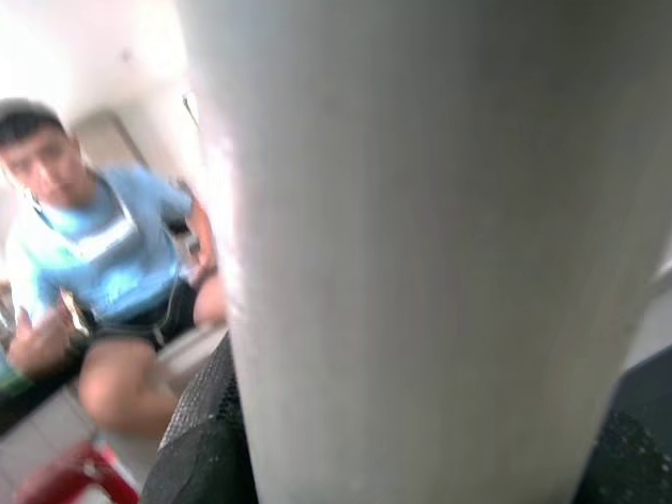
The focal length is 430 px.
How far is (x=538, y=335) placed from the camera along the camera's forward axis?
0.05m

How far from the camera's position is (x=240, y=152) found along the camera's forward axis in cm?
5.3

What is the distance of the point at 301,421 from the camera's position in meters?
0.06

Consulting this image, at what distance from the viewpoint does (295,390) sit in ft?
0.20

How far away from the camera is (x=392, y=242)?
0.161 feet

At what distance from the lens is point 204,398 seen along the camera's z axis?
7.0cm

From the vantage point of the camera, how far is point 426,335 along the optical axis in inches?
2.05

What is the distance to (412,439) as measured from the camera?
5.8 cm

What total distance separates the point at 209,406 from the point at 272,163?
41 millimetres

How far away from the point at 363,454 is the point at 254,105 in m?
0.05

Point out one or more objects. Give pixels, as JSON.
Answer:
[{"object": "light blue shirt", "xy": [94, 262]}]

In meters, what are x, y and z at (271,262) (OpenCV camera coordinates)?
(-0.008, 0.001, 0.056)

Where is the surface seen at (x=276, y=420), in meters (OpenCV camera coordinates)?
(-0.009, 0.025, 0.065)

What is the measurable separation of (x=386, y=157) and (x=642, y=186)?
29 millimetres
